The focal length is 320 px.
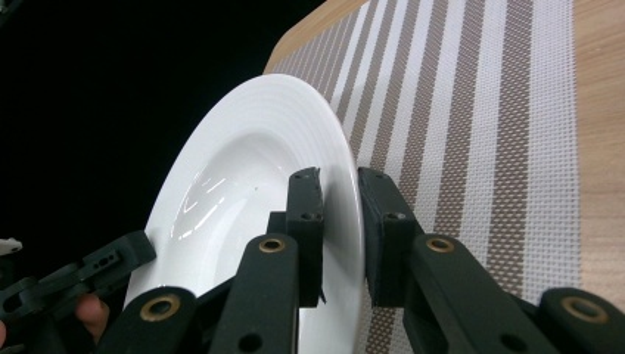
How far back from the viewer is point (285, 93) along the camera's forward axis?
6.01 inches

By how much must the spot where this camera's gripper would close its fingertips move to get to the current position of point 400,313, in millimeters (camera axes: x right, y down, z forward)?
(27, 48, 16)

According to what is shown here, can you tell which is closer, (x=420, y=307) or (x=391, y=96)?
(x=420, y=307)

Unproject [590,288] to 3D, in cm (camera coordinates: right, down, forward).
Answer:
(7.9, 3.2, 9.0)

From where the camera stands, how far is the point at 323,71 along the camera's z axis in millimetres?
284

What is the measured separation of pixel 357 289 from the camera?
0.259 feet

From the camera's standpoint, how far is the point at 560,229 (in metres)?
0.101

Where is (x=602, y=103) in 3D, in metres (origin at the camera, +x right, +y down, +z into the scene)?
(0.099, -0.025, 0.109)

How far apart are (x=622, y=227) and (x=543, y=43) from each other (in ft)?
0.280

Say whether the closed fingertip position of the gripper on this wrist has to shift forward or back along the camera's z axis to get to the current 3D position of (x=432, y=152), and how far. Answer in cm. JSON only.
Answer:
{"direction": "forward", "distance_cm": 4.1}

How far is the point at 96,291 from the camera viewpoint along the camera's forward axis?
0.221m

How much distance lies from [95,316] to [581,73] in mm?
294

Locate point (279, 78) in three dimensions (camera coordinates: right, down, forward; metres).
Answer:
(-0.016, -0.049, 0.161)

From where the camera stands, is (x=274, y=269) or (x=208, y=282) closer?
(x=274, y=269)

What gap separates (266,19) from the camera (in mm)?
1046

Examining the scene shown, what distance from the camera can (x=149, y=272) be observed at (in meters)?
0.219

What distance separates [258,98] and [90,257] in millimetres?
157

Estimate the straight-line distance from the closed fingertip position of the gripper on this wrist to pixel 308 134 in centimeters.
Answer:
2.8

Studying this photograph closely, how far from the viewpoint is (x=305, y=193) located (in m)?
0.088

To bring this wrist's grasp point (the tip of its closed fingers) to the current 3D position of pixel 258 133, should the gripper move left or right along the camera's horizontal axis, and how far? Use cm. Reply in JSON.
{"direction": "left", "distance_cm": 3.8}

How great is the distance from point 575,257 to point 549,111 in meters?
0.056

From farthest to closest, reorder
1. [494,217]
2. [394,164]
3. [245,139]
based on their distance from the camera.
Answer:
[245,139] → [394,164] → [494,217]

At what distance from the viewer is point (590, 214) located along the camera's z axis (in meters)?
0.097

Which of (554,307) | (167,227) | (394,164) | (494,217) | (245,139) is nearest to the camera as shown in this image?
(554,307)

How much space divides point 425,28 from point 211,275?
20.8 cm

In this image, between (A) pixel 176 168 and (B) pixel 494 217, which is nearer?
(B) pixel 494 217

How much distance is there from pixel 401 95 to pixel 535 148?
0.086 meters
